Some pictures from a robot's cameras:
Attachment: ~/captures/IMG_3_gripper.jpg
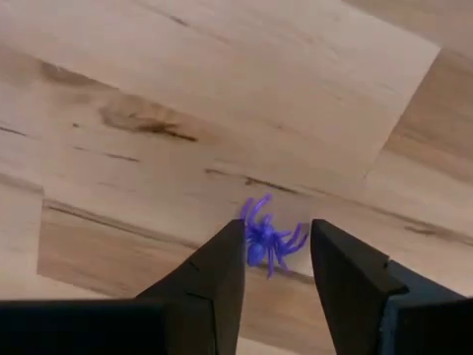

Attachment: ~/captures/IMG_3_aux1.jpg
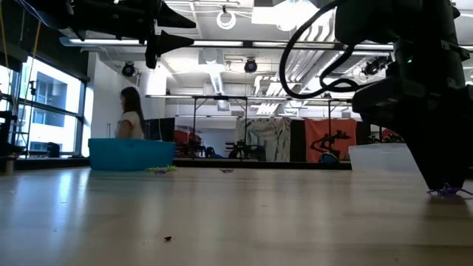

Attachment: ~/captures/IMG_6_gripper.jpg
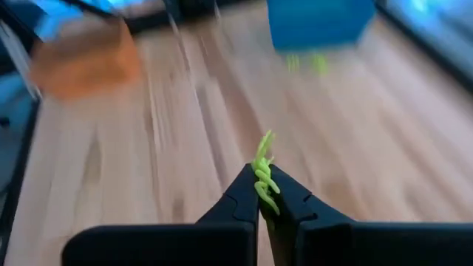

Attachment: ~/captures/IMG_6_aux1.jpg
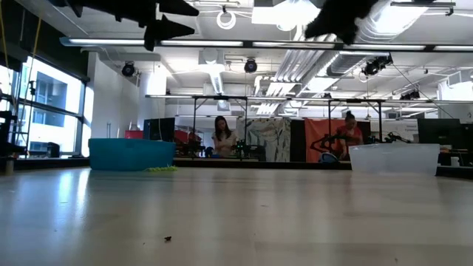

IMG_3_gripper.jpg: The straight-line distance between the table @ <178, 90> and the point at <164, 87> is 4 millimeters.
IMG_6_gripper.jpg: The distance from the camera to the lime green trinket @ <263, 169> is 98 millimeters.
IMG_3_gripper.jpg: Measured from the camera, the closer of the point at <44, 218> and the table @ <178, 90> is the table @ <178, 90>.
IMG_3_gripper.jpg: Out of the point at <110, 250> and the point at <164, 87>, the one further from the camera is the point at <110, 250>.
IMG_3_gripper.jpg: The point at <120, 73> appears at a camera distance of 97 millimeters.
